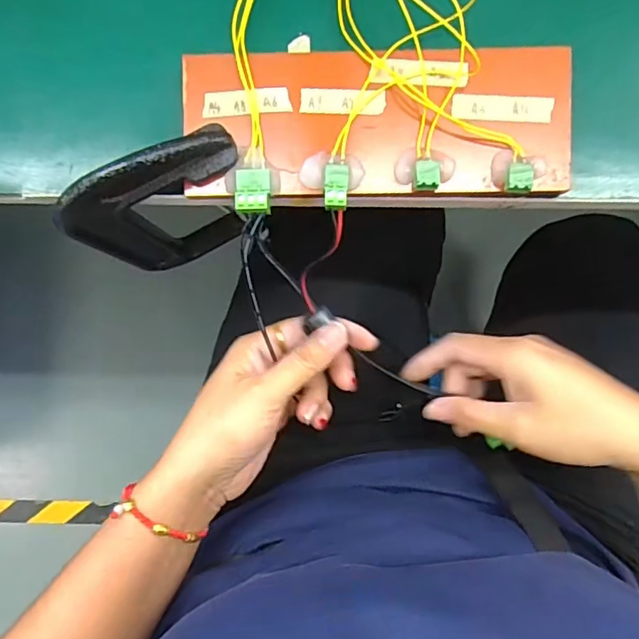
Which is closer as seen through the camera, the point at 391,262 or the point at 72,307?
the point at 391,262

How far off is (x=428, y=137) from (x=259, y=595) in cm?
22.2

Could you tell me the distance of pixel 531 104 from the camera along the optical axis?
0.268 meters

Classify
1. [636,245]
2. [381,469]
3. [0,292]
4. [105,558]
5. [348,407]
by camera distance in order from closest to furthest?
1. [105,558]
2. [381,469]
3. [348,407]
4. [636,245]
5. [0,292]

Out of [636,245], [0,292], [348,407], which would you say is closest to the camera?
[348,407]

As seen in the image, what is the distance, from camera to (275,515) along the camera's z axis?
361mm

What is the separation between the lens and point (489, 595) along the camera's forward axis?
0.670 feet

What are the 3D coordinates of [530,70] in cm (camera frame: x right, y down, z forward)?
(10.8, -12.8, 27.1)

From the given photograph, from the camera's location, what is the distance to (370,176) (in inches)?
10.67

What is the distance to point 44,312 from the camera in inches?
41.37

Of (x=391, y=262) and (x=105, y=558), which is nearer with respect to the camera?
(x=105, y=558)

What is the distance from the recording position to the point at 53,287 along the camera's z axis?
3.430 feet

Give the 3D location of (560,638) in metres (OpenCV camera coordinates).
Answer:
(0.085, 0.113, 0.188)

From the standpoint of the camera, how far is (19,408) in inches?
41.97

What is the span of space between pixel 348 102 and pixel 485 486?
26.9 centimetres

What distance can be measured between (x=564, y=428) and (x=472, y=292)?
0.697 metres

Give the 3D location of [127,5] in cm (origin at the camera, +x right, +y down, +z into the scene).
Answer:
(-12.2, -20.1, 33.8)

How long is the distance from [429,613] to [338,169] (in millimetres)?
197

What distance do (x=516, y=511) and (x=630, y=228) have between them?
373 mm

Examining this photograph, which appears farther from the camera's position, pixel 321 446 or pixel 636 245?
pixel 636 245

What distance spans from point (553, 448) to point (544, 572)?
9.9 cm

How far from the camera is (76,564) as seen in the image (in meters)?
0.305

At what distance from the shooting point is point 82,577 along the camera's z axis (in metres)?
0.299
